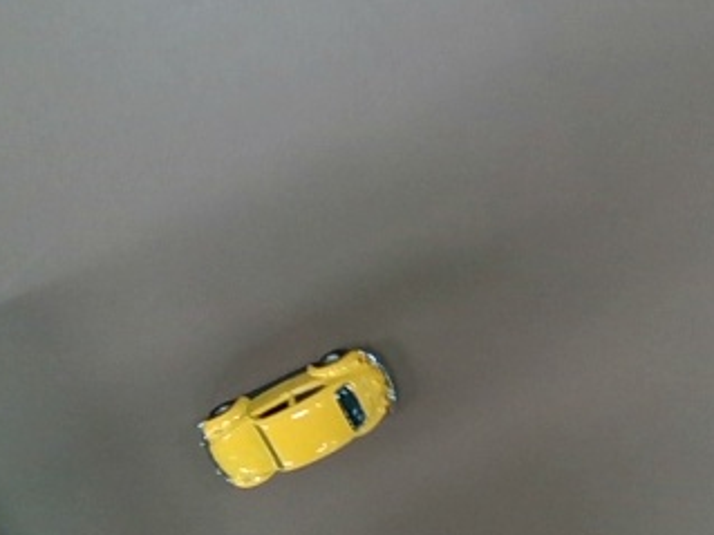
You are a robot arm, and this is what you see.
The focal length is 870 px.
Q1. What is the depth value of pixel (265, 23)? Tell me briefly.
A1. Pixel (265, 23) sits about 45.1 cm away.

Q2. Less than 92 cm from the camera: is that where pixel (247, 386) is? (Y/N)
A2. Y

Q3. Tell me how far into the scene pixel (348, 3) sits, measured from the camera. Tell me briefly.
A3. The camera is 45.0 cm from pixel (348, 3).

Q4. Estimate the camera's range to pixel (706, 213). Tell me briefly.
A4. It's about 48.5 cm away.

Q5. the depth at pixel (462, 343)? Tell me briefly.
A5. It's 50.0 cm away.

